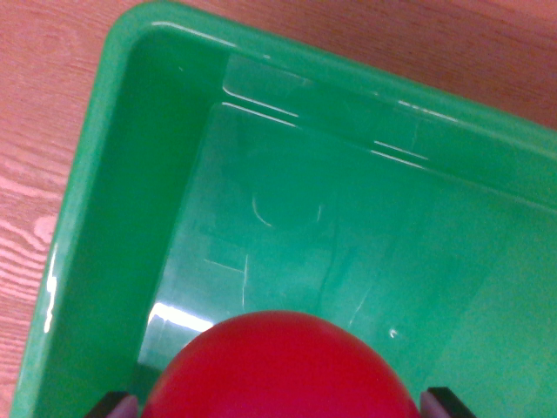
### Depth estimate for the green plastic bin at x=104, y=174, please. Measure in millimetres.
~239 millimetres

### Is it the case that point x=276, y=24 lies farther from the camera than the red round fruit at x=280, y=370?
Yes

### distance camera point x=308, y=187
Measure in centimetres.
~36.1 centimetres

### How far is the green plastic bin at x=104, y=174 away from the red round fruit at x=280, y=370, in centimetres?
~15.3 centimetres

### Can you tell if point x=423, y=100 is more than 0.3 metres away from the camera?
No

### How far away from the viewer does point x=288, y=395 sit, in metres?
~0.114 metres

